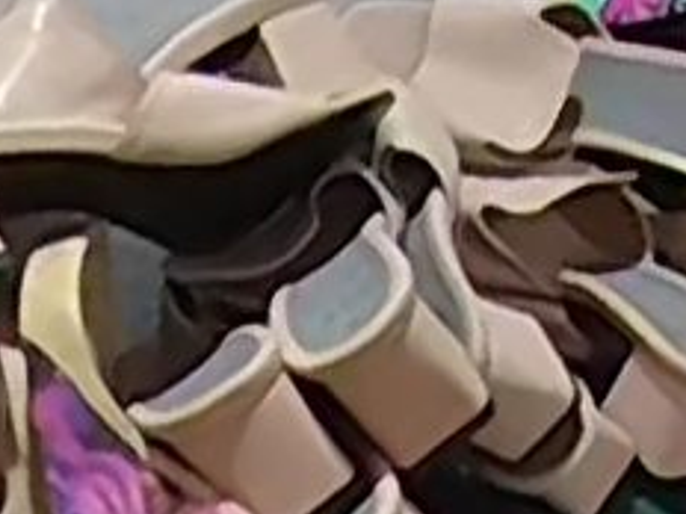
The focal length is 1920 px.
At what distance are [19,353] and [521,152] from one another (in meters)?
0.27

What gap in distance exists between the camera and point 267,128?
0.72m

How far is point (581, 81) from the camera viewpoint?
34.15 inches

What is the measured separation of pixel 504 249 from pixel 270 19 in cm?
14.3

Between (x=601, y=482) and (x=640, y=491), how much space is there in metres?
0.04

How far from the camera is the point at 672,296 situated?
2.627 ft

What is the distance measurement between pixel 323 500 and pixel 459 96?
0.26 metres

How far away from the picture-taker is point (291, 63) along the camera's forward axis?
30.95 inches

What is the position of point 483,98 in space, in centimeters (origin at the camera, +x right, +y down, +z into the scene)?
(6.4, -7.2, 87.1)

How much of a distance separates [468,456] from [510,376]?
38mm

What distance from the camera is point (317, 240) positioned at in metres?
0.75

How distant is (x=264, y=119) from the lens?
0.72 meters

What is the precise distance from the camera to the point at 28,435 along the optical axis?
2.279 feet

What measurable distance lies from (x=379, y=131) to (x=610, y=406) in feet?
0.50

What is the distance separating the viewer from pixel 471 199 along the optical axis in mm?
835

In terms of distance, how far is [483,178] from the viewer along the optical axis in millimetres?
830

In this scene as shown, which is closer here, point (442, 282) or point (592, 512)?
point (442, 282)

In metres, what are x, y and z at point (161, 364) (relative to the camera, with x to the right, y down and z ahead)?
(-0.075, 0.045, 0.798)

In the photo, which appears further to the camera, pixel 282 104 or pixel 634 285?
pixel 634 285

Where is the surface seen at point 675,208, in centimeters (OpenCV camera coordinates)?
(15.2, -2.3, 87.4)
